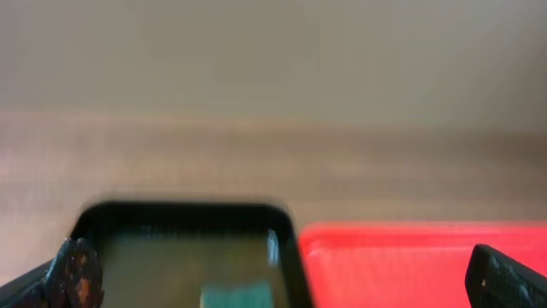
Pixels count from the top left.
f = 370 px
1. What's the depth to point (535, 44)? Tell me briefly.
The range from the camera to point (535, 44) is 0.669 m.
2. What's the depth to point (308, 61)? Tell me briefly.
The range from the camera to point (308, 61) is 0.610 m.
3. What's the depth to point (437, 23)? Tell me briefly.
The range from the camera to point (437, 23) is 0.614 m.
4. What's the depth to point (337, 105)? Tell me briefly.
The range from the camera to point (337, 105) is 0.661 m.
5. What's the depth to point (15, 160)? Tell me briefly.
The range from the camera to point (15, 160) is 0.456 m.
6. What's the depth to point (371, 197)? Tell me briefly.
The range from the camera to point (371, 197) is 0.475 m.
